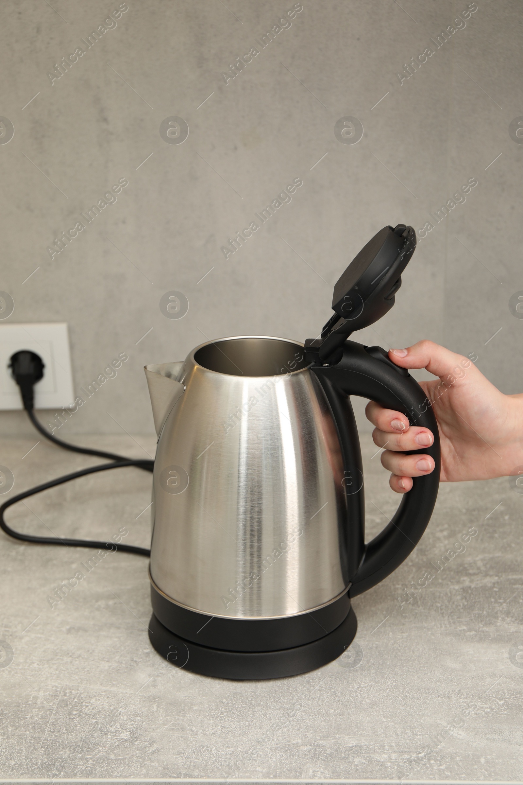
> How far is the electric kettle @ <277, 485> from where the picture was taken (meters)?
0.679 m
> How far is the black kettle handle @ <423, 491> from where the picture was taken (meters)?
0.703 m
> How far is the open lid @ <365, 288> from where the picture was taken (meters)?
0.655 m
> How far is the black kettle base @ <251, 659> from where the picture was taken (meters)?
0.708 m
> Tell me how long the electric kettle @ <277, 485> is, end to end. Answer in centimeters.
32.2 cm
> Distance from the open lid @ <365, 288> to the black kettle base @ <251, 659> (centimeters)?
27.0 cm
